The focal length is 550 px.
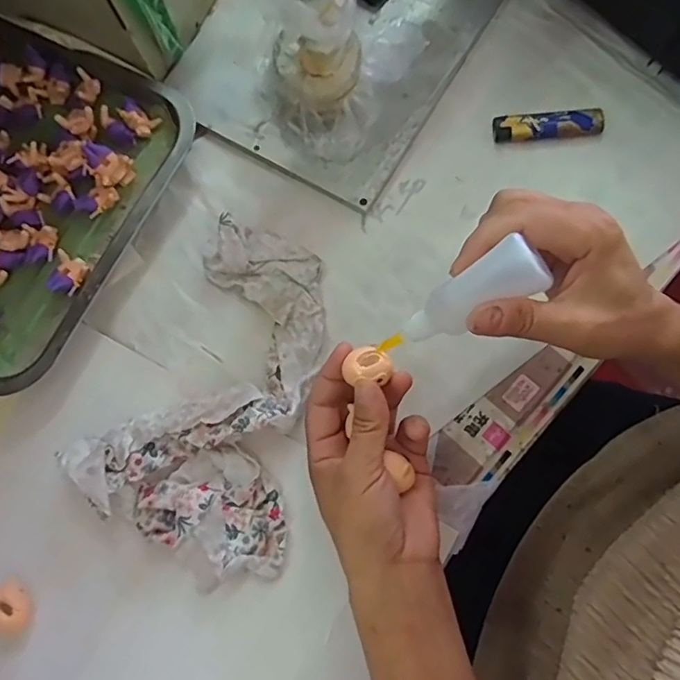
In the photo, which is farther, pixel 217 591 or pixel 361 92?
pixel 361 92

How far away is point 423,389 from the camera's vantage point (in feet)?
1.289

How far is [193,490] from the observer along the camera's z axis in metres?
0.371

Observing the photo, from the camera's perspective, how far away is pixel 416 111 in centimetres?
42.9

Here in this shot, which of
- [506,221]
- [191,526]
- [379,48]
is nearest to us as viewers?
[506,221]

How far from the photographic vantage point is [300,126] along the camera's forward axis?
1.386 feet

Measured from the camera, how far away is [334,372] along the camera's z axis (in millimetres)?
347

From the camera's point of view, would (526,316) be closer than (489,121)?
Yes

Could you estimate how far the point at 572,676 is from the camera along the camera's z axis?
334mm

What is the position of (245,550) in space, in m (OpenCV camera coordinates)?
(-0.062, 0.137, 0.361)

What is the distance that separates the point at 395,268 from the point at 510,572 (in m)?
0.260

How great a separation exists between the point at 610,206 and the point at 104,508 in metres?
0.416

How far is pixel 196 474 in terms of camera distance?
379mm

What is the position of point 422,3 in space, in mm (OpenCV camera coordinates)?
(66, -272, 448)

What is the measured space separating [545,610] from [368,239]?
300mm

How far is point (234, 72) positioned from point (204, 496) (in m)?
0.329

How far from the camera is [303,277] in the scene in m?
0.408

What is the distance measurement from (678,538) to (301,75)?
0.399 metres

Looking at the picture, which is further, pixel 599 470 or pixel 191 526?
pixel 599 470

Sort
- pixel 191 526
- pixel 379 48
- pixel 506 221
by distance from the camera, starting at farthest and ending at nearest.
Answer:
pixel 379 48, pixel 191 526, pixel 506 221

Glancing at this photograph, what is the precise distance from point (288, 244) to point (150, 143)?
140mm

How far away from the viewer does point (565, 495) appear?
0.444 meters

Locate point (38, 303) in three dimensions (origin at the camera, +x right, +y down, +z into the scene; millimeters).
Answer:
(-224, -27, 412)
